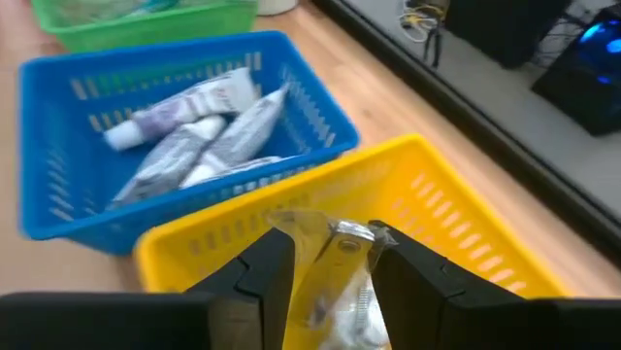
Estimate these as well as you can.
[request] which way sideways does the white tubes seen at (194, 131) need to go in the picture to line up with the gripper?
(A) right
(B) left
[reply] (A)
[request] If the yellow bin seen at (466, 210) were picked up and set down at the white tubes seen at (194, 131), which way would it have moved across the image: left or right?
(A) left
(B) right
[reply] (A)
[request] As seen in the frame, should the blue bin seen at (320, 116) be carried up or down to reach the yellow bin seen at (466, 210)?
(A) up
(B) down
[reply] (B)
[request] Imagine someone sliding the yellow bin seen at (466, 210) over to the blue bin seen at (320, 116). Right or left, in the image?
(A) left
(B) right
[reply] (A)
